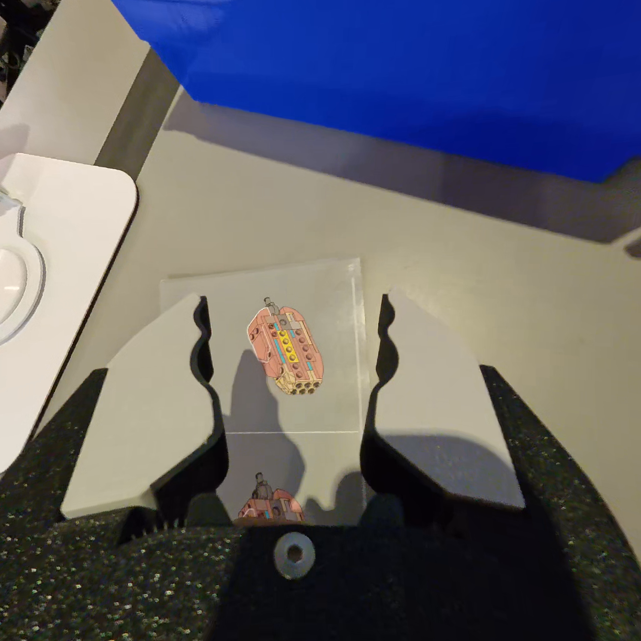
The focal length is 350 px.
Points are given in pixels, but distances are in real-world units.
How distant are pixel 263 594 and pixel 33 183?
1.139 ft

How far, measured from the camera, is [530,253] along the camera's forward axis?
0.597 ft

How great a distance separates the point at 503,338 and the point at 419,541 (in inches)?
5.70

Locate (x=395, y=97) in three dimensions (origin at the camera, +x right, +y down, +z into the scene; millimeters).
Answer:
(36, -111, 174)

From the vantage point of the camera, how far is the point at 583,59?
0.404ft

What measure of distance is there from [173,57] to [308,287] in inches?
6.59

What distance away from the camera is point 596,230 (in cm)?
17.8

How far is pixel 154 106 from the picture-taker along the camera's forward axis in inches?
10.33

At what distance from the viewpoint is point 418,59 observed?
14.7 centimetres

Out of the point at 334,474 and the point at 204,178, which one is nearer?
the point at 334,474

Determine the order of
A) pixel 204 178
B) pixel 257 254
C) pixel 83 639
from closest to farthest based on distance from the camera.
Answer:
pixel 83 639 → pixel 257 254 → pixel 204 178

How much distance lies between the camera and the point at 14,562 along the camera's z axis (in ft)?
0.16

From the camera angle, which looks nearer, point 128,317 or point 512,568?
point 512,568

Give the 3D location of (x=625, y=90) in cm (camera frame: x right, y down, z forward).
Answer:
(10.6, -8.1, 12.9)

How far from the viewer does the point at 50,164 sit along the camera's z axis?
0.870ft

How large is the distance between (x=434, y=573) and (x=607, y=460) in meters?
0.15

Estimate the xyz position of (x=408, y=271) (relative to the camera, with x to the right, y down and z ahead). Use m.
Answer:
(0.047, -0.027, 0.192)

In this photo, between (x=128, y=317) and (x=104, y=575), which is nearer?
(x=104, y=575)

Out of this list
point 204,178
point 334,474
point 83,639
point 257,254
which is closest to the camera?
point 83,639

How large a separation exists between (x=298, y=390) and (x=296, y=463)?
0.117ft

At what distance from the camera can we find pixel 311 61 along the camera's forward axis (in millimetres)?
170

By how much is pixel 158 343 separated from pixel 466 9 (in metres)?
0.15

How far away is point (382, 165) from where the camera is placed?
210 mm
